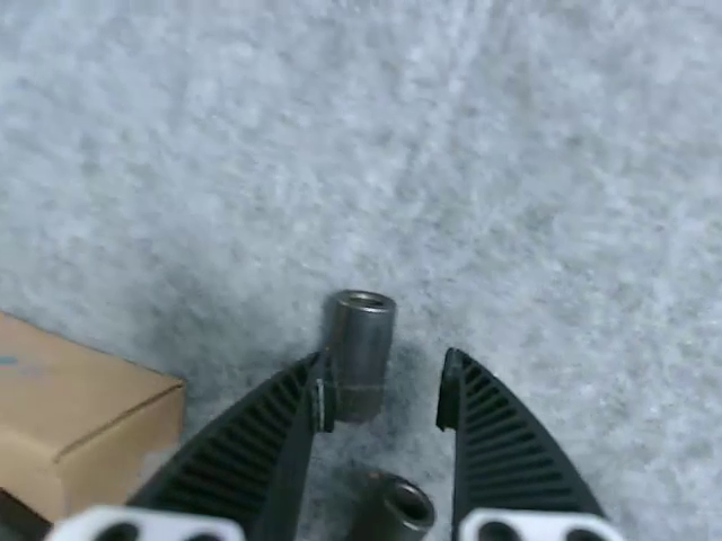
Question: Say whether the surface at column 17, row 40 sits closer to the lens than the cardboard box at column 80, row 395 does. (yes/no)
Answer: no

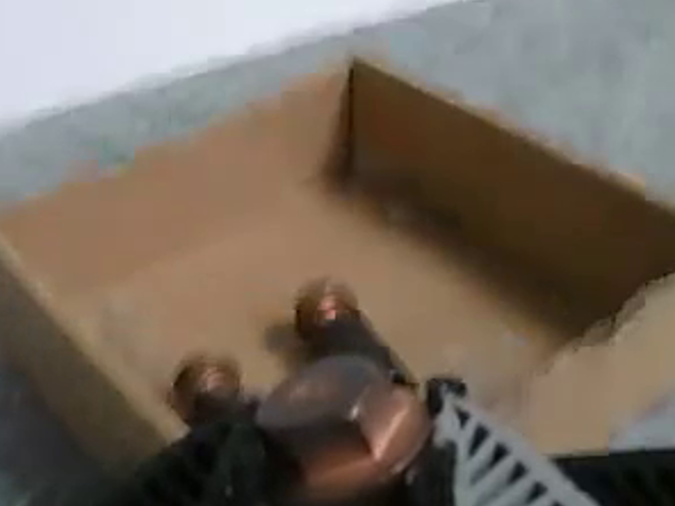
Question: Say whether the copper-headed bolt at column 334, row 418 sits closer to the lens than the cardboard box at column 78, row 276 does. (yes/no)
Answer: yes

